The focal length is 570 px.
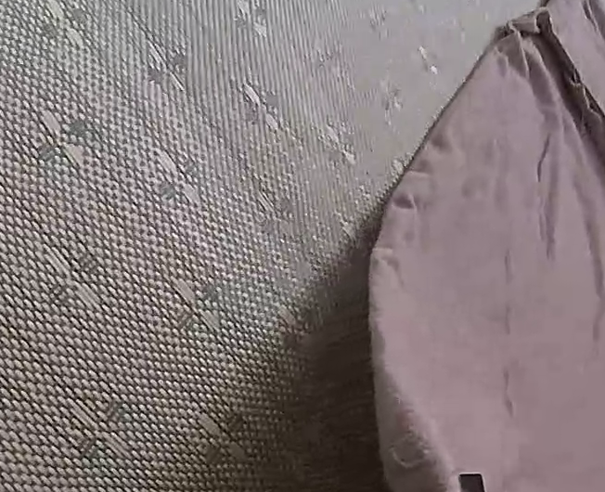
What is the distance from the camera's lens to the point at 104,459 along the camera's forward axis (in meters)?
0.114

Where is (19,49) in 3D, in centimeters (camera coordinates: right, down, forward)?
(-7.0, -4.9, 12.0)

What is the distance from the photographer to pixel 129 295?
0.424 feet

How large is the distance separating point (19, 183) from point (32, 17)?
0.142 ft

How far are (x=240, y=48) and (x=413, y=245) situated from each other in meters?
0.092

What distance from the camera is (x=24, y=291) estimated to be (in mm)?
112

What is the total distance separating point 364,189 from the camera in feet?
0.637

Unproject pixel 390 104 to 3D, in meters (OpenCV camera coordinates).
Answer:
(0.032, -0.055, 0.215)

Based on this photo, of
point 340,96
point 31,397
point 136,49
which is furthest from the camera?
point 340,96

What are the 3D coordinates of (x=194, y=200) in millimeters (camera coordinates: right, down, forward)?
(-28, -12, 147)

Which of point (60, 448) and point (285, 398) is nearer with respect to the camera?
point (60, 448)

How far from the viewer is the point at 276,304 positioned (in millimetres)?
158

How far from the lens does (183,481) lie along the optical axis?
12.5cm

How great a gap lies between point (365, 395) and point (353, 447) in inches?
0.67

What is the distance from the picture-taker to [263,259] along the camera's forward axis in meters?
0.158

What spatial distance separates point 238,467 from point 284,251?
6.2 cm

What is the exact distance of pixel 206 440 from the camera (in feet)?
0.434

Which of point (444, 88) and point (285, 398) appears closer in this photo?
point (285, 398)

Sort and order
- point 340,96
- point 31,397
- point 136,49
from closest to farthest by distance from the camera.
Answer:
1. point 31,397
2. point 136,49
3. point 340,96

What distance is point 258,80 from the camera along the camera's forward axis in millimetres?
172

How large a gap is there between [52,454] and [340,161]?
12.6cm

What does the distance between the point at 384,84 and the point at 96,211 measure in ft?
0.430
